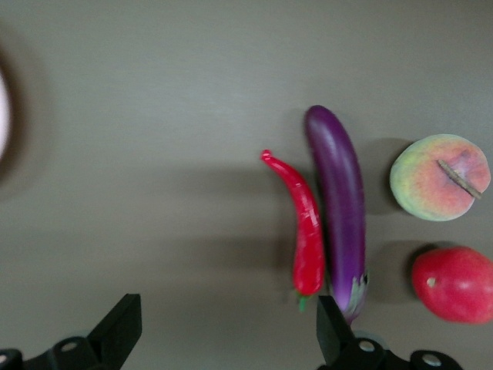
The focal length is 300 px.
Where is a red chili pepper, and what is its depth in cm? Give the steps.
Position in the image: (309, 269)
Opposite edges: (283, 162), (317, 290)
Size in pixels = sqrt((317 - 283)^2 + (290 - 162)^2) = 132 px
Real size ≈ 14.2 cm
Distance = focal length * real size / size in pixels = 300 * 14.2 / 132 = 32.3 cm
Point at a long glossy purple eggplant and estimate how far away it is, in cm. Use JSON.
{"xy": [333, 150], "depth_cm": 27.7}
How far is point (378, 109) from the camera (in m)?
0.309
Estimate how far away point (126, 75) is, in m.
0.296
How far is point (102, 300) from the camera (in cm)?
33.5
